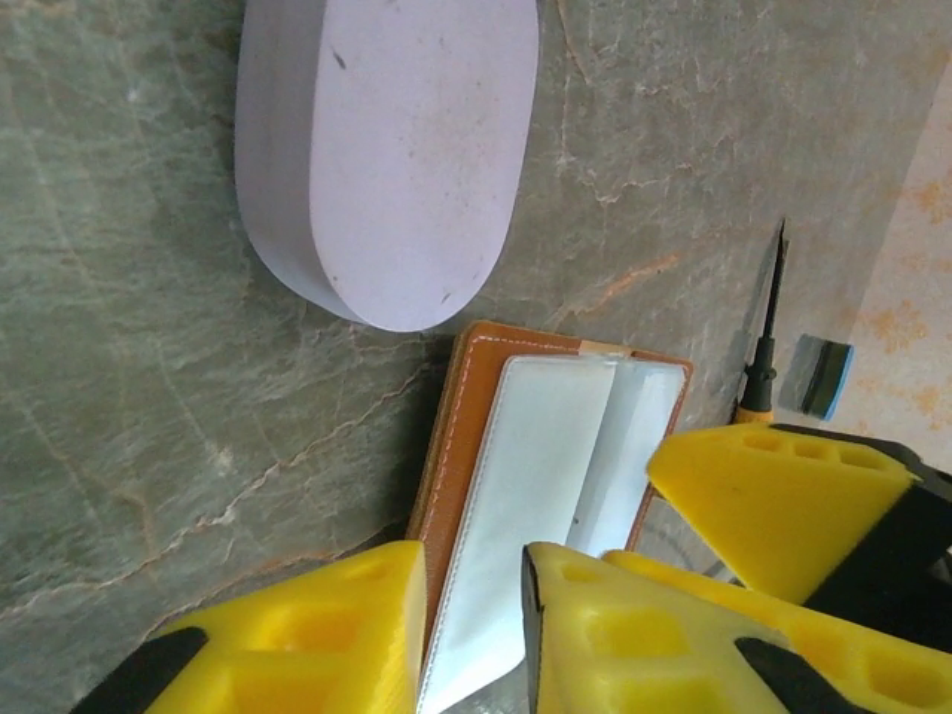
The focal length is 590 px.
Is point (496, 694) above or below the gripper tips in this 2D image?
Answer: In the 2D image, point (496, 694) is below the gripper tips.
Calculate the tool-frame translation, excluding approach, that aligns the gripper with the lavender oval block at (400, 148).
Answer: Move the gripper 10 mm left and 64 mm up.
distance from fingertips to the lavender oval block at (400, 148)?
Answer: 65 mm away.
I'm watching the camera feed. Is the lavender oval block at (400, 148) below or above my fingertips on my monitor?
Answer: The lavender oval block at (400, 148) appears above the fingertips in the image.
